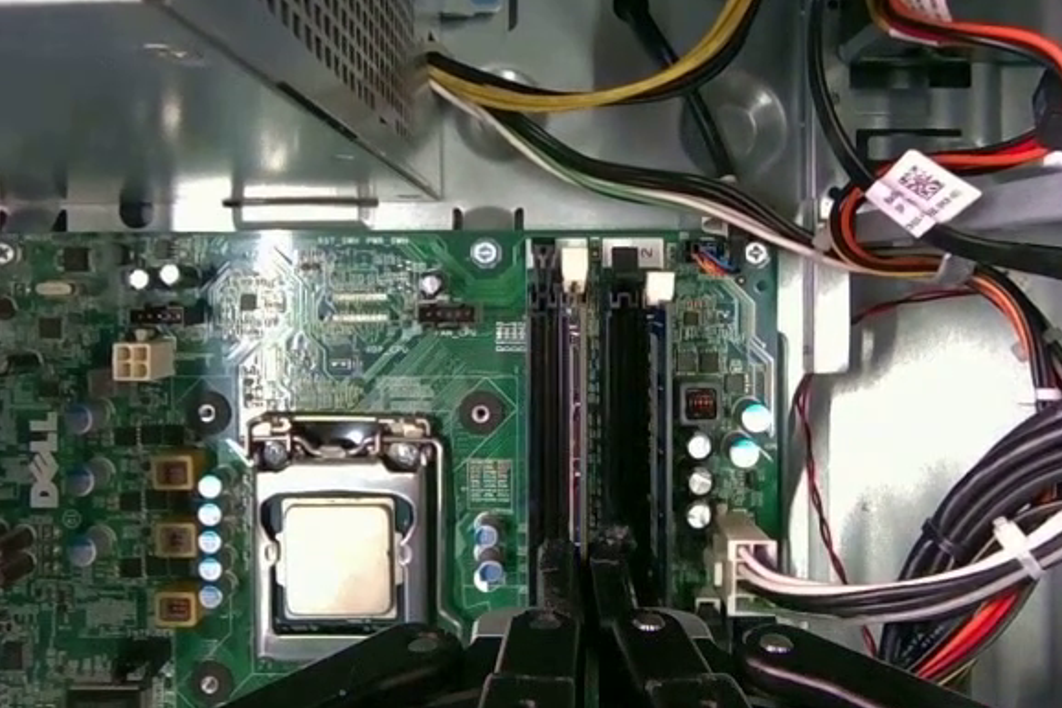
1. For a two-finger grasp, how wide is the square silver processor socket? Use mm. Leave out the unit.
31
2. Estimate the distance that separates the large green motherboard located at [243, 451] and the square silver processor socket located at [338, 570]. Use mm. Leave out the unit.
41
